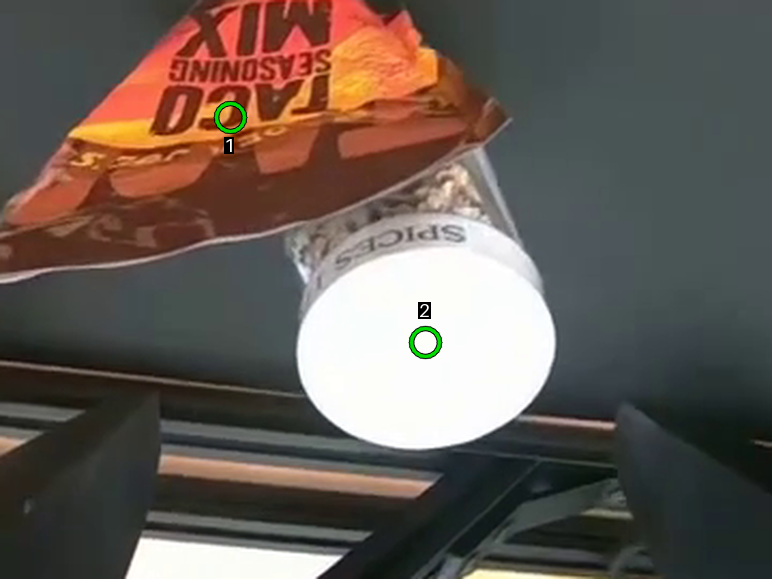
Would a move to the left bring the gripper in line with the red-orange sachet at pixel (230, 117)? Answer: yes
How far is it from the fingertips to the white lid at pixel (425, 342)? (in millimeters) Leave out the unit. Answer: 22
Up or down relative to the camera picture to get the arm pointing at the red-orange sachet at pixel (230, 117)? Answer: up
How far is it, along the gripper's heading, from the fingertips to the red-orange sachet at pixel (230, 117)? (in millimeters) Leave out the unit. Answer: 44
